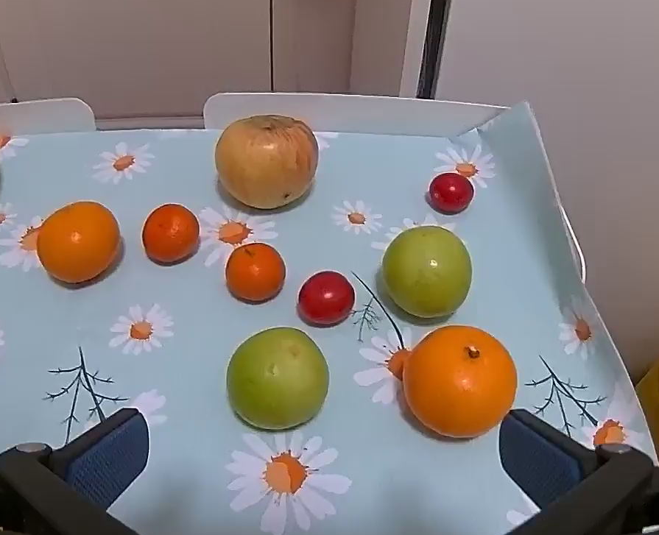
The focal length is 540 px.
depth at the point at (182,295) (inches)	14
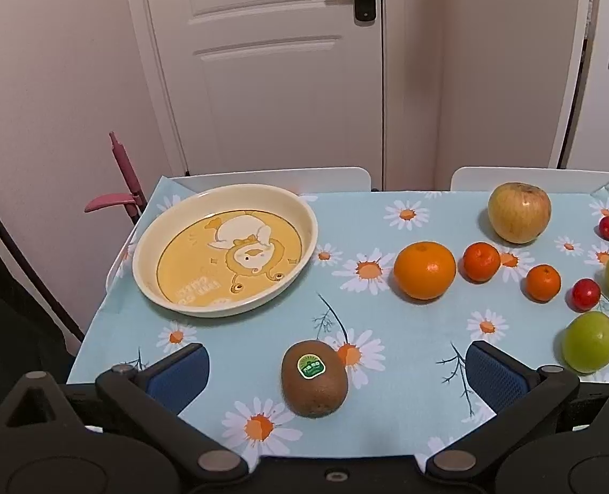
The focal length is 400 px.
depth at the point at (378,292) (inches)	15
